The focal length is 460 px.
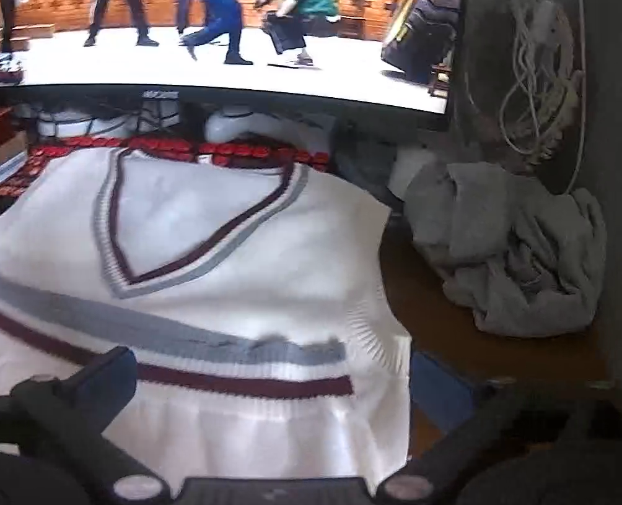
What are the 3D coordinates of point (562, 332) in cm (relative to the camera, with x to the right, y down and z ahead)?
(20.0, 6.4, 32.4)

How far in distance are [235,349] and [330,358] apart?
0.057 meters

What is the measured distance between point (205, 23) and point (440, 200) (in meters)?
0.286

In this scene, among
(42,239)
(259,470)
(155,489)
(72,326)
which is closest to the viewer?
(155,489)

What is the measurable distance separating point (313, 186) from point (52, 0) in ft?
1.268

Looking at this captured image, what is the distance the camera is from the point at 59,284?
0.310 m

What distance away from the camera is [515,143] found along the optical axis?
1.386 ft

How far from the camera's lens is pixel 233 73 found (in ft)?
1.429

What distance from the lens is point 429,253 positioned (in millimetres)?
373

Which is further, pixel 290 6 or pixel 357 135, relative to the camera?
pixel 357 135

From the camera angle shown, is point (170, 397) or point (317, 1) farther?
point (317, 1)

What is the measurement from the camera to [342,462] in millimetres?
208

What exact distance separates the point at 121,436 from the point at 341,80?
0.358 metres

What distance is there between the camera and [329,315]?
30.3 cm

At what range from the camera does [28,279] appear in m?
0.313

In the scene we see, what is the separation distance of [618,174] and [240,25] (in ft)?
1.198

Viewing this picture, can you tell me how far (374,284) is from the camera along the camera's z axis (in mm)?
341

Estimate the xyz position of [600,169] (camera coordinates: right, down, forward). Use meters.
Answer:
(0.238, -0.065, 0.320)

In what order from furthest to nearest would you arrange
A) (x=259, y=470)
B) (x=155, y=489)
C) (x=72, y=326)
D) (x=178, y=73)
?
(x=178, y=73), (x=72, y=326), (x=259, y=470), (x=155, y=489)

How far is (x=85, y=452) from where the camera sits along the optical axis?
60 mm

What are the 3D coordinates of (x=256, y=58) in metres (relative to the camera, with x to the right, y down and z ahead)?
(-0.052, -0.192, 0.426)

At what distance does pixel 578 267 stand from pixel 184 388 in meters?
0.303

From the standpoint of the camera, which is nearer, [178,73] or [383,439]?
[383,439]
